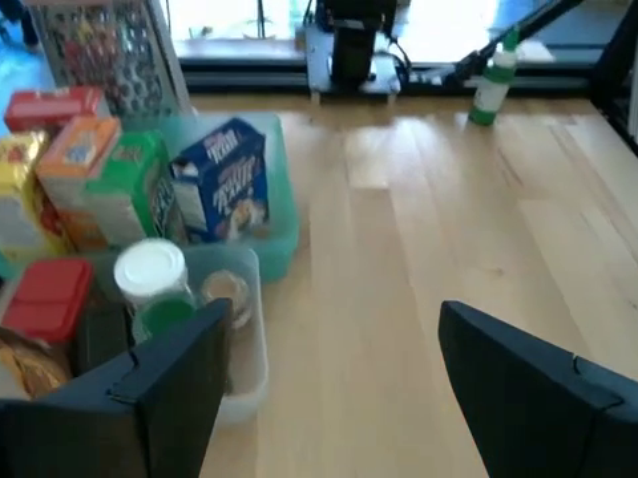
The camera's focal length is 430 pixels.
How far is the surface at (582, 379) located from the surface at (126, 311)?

Estimated: 27.5 centimeters.

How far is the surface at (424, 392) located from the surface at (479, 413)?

Estimated: 27.5 centimeters.

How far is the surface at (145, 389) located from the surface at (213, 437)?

Estimated: 28.4 centimeters.

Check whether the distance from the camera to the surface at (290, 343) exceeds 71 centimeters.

no

